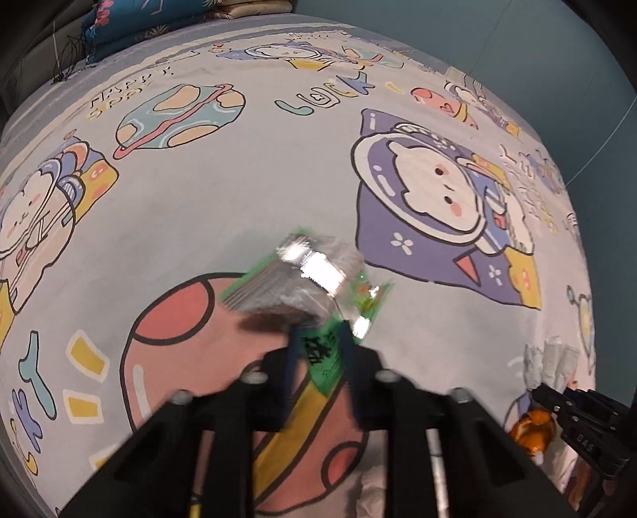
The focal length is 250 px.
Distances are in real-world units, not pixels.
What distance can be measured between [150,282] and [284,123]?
0.205 meters

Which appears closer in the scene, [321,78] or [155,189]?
[155,189]

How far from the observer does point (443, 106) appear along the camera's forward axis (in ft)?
1.187

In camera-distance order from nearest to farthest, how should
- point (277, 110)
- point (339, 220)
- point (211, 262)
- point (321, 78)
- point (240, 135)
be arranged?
point (211, 262)
point (339, 220)
point (240, 135)
point (277, 110)
point (321, 78)

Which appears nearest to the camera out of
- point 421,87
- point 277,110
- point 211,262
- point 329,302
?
point 329,302

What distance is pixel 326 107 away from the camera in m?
0.258

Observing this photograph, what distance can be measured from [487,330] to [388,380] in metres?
0.151

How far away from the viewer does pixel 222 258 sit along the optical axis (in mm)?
152

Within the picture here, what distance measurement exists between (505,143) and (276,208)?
539 mm

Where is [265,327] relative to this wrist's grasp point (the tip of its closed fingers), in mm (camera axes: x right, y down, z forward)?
(-31, -2, 9)

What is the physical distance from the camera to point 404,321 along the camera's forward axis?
15.8 cm

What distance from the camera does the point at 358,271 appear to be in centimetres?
12.2

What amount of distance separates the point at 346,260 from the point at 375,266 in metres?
0.059

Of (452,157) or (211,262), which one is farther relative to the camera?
(452,157)

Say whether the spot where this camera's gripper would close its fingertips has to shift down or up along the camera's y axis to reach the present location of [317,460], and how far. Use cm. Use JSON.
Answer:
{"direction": "down", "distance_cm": 7.1}

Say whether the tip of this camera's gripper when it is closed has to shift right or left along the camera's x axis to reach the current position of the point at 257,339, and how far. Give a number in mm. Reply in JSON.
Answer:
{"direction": "left", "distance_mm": 35}

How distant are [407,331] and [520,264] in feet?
0.622

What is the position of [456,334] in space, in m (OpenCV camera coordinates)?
(0.104, 0.048, 0.161)

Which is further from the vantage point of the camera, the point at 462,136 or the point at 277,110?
the point at 462,136

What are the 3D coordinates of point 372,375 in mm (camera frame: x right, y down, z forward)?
(20, 38, 83)

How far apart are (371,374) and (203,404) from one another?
0.061 m

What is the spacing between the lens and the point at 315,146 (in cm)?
21.9

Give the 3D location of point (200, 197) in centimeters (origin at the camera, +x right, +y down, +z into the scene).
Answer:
(-9.2, -5.7, 16.9)

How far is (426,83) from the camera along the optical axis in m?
0.425

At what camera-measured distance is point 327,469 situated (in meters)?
0.104

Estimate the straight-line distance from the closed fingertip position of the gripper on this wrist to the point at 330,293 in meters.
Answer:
0.032

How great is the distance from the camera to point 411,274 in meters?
0.175
